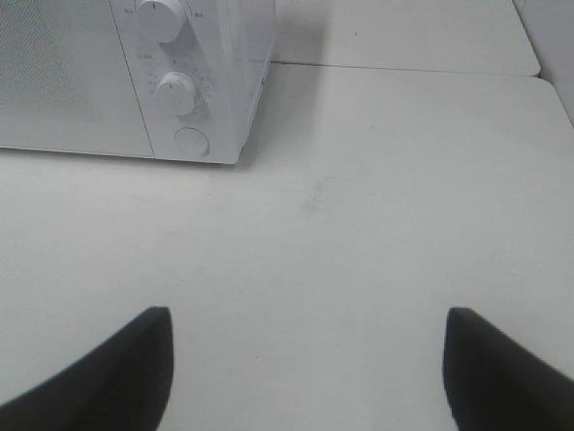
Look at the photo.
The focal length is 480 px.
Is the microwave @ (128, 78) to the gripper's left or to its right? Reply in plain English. To bring the tool in line with the microwave @ (128, 78), nudge it left.
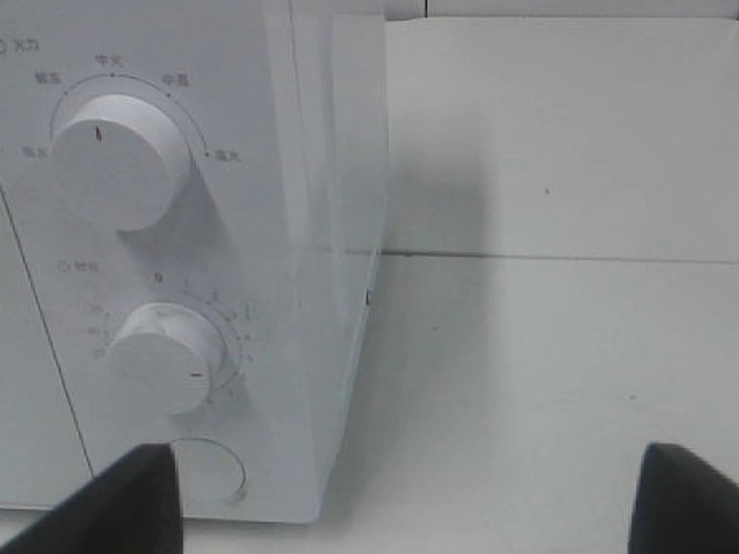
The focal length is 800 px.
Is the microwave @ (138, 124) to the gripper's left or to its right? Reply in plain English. To bring the tool in line with the microwave @ (138, 124), nudge it left.
